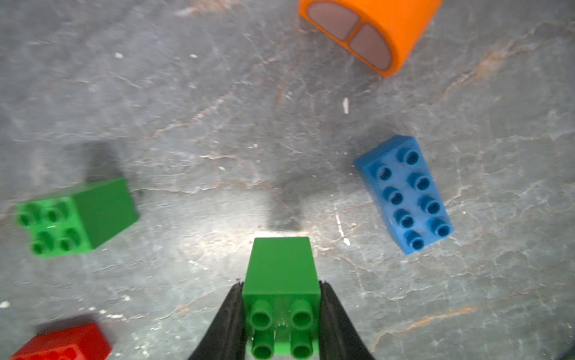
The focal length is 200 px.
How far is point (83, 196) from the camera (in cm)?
11.6
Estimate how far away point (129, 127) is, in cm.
13.4
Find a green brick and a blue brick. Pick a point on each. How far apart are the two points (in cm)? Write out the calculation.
Green brick: at (280, 293), depth ≈ 8.0 cm
Blue brick: at (394, 169), depth ≈ 11.7 cm
Gap in the image plane ≈ 8.1 cm
Depth gap = 11.7 - 8.0 = 3.7 cm
Total distance = √(gap in the image plane² + depth gap²) = √(8.1² + 3.7²) = 8.9 cm
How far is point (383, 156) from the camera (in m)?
0.116
